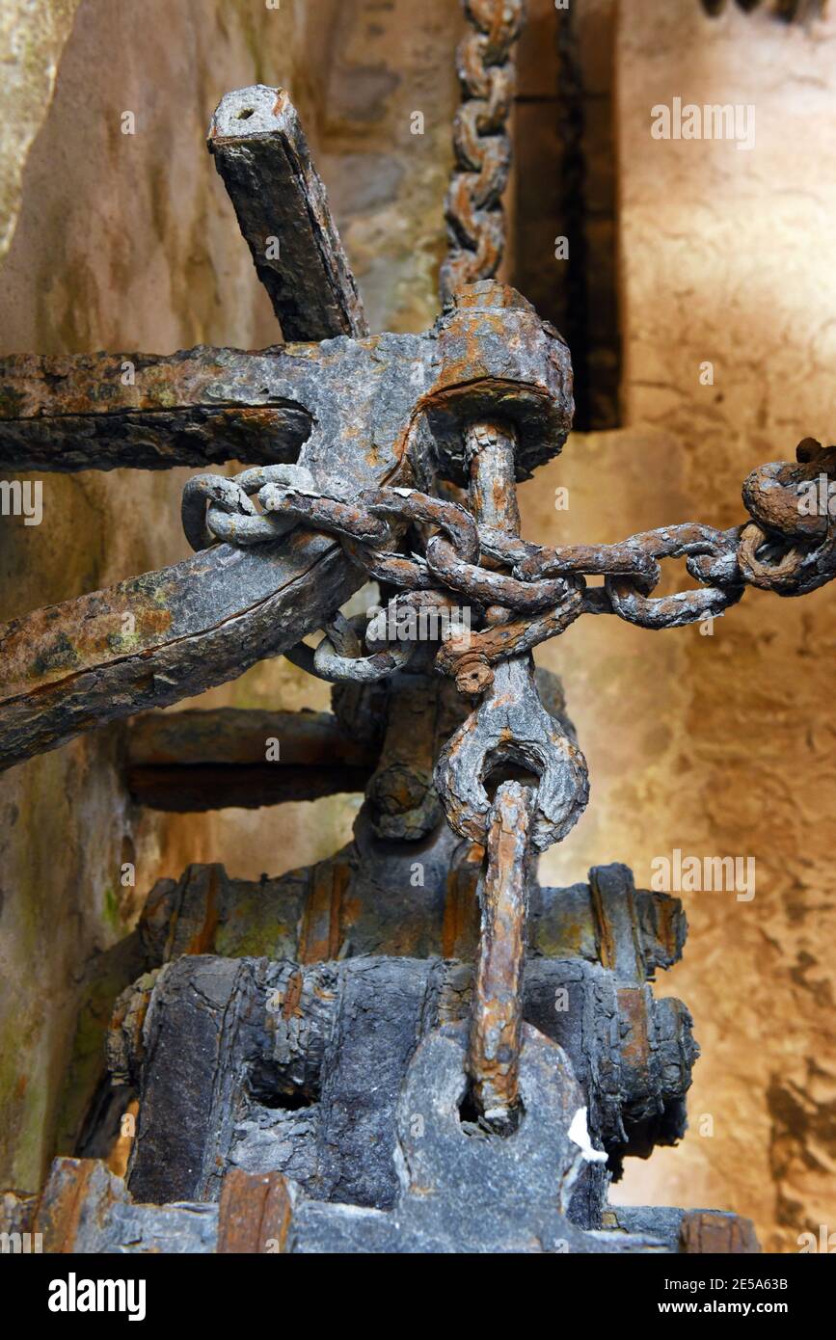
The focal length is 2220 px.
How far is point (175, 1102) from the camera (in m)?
1.642
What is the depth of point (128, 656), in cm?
153.6
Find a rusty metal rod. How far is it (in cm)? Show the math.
Location: (499, 961)
Endpoints: (492, 1124), (511, 782)
Size in the image = √((511 − 492)² + (1124 − 782)²) = 343 px
Physical size ≈ 22.0 cm
Depth = focal length × physical size ÷ size in the image = 2220 × 22.0 ÷ 343 = 142.4 cm
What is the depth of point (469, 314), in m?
1.585
